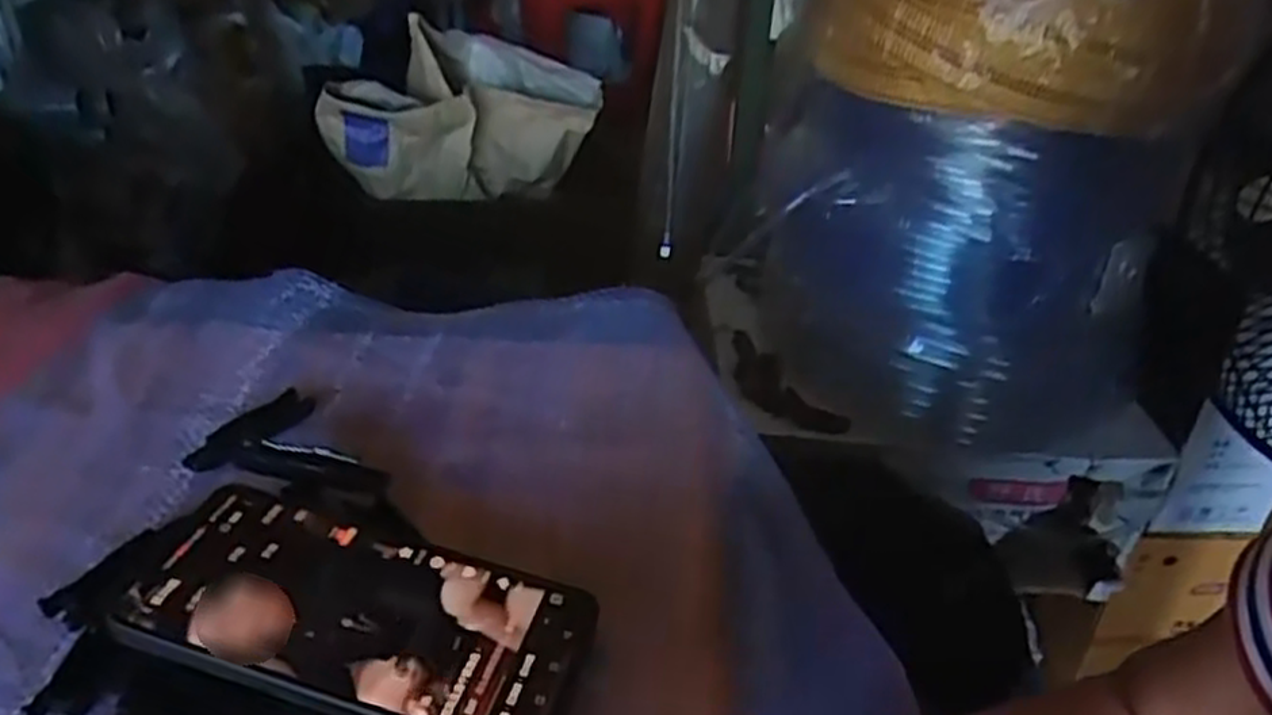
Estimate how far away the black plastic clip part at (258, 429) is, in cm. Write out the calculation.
Endpoints: (185, 468), (313, 397)
Real size ≈ 7.2 cm
Size in pixels = √((313 − 185)² + (468 − 397)²) = 146 px
Focal length ≈ 950 px
Distance = focal length × real size ÷ size in pixels = 950 × 7.2 ÷ 146 = 46.8 cm
